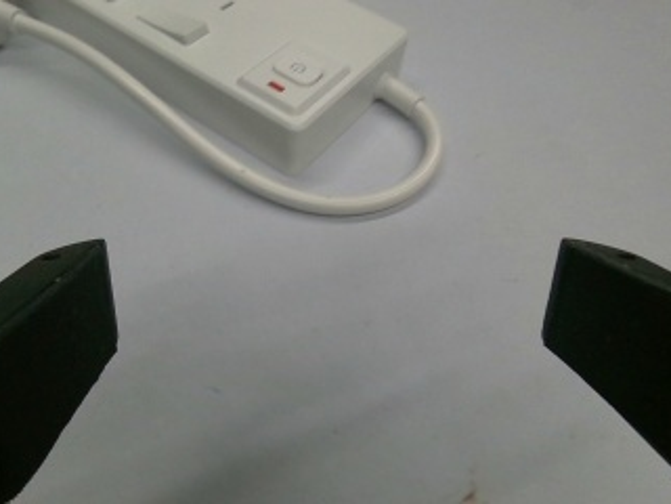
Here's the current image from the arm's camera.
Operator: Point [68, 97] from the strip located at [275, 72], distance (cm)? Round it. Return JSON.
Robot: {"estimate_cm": 9}
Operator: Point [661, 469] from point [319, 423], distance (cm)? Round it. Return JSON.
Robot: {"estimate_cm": 10}
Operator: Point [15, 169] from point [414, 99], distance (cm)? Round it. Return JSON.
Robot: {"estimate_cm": 16}
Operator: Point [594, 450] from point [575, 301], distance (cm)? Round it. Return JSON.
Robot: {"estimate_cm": 8}
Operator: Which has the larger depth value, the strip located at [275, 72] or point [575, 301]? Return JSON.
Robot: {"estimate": "strip located at [275, 72]"}
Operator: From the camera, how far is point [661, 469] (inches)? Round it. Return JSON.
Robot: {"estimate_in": 5}
